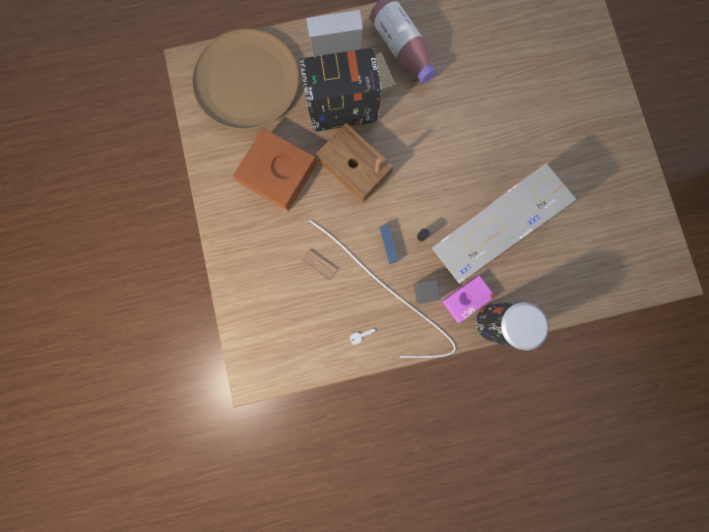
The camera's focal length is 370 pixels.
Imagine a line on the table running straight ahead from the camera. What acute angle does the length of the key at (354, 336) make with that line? Around 70°.
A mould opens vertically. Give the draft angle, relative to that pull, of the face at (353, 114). Around 0°.
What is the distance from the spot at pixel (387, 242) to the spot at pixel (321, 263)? Around 12.0 centimeters.
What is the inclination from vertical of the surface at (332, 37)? Around 11°.
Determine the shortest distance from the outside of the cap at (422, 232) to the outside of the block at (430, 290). Around 7.1 centimeters.
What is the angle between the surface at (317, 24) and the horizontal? Around 12°.
